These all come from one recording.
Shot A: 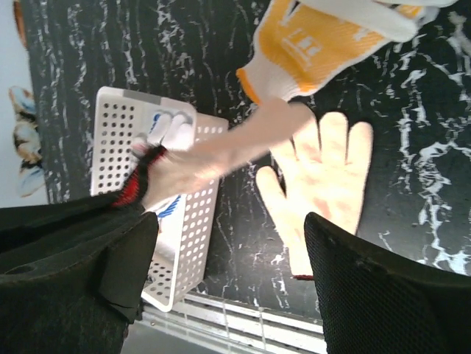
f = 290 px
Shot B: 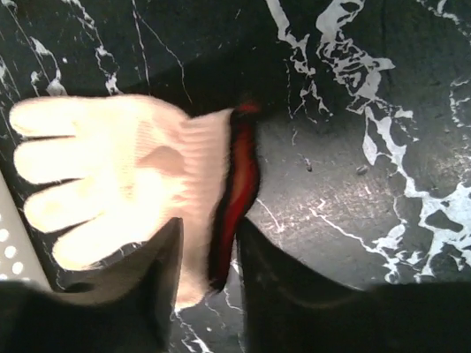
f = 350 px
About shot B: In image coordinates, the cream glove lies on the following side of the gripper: left.
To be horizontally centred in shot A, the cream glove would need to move left.
